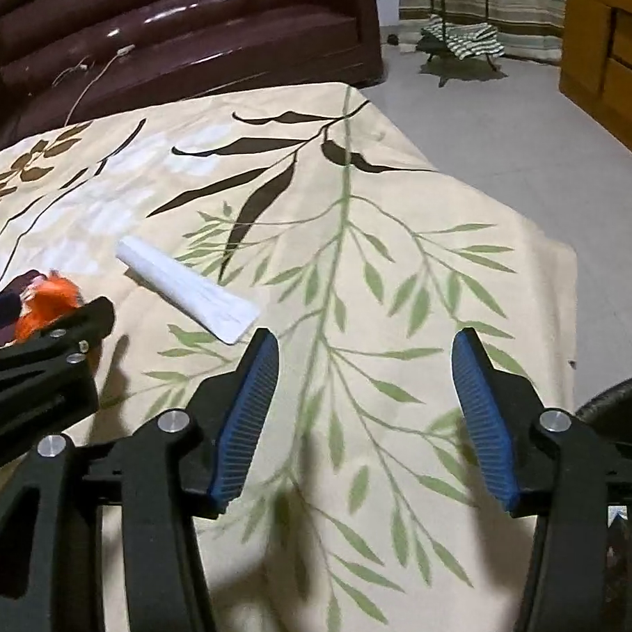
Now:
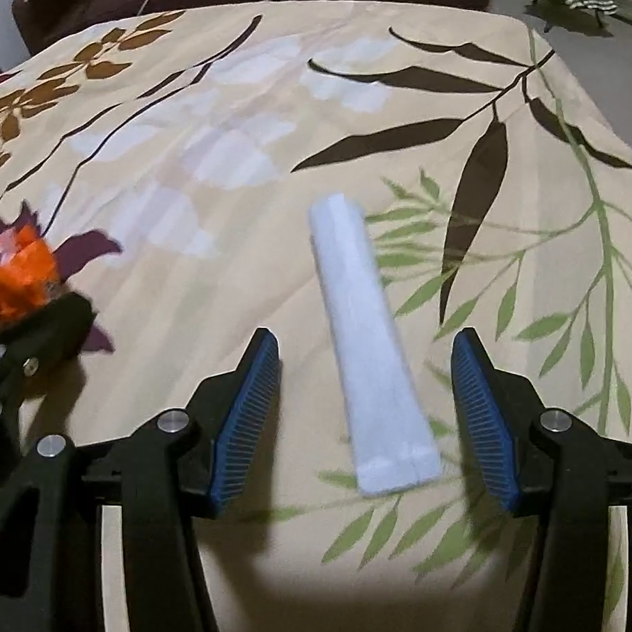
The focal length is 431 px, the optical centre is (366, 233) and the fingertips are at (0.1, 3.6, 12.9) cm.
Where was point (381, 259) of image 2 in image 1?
[186, 255]
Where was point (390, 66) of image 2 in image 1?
[226, 141]
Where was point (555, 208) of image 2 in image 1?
[310, 206]
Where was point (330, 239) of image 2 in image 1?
[132, 253]
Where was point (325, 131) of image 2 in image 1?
[171, 192]
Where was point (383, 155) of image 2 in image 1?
[205, 198]
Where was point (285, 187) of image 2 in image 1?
[141, 227]
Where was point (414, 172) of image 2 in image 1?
[220, 204]
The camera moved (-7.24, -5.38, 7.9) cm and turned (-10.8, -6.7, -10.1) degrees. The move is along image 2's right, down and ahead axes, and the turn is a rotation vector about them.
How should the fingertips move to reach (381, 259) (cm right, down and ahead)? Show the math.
Match in image 1: (186, 255)
Lens distortion: too large to triangulate
Depth ≈ 14.8 cm
Right of the camera = (x - centre x) · depth / focal length = (381 - 366) · 14.8 / 431 = 0.5 cm
Down from the camera = (y - centre y) · depth / focal length = (259 - 233) · 14.8 / 431 = 0.9 cm
From the fingertips = (right, down, depth) - fingertips = (0.5, 0.9, 14.8) - (0.1, 3.6, 12.9) = (0.4, -2.7, 1.9) cm
Between the fingers? no
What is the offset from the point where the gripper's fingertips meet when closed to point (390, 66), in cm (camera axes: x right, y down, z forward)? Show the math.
Match in image 1: (226, 141)
Lens distortion: too large to triangulate
Depth ≈ 25.4 cm
Right of the camera ≈ 1.5 cm
Down from the camera ≈ -10.4 cm
From the fingertips = (right, down, depth) - fingertips = (1.5, -10.4, 25.4) - (0.1, 3.6, 12.9) = (1.4, -14.0, 12.5) cm
Between the fingers? no
